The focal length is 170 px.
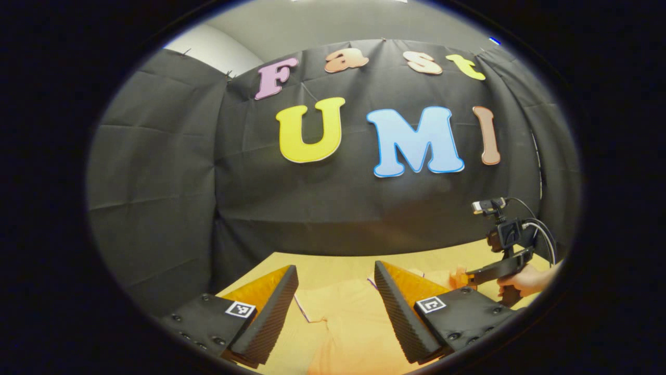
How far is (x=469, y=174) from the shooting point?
1.860 ft

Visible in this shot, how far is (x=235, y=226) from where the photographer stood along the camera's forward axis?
842 millimetres

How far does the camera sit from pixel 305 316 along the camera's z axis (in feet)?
1.03

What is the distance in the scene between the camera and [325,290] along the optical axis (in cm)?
44.8

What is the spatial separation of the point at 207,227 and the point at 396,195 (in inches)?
42.13

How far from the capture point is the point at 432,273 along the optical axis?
0.44m

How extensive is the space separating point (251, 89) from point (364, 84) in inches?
31.69

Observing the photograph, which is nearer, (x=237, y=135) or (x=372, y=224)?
(x=372, y=224)

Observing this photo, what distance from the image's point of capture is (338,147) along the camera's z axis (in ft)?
2.29

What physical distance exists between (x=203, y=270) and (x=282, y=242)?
1.989ft

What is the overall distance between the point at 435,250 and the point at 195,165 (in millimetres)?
1397

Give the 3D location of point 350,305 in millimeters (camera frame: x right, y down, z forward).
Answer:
(50, 358, 361)

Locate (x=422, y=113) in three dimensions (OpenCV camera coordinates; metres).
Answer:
(0.405, -0.407, 0.598)

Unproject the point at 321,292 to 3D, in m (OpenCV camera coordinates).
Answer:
(-0.037, 0.359, 0.434)

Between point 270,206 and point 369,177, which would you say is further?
point 270,206

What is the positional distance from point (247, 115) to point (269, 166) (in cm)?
46.4

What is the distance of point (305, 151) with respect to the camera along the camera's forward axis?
744mm

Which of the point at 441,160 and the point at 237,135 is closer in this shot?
the point at 441,160

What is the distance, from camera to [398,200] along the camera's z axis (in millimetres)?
647

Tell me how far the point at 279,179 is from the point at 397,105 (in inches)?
26.93

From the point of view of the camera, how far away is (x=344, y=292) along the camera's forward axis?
0.43m
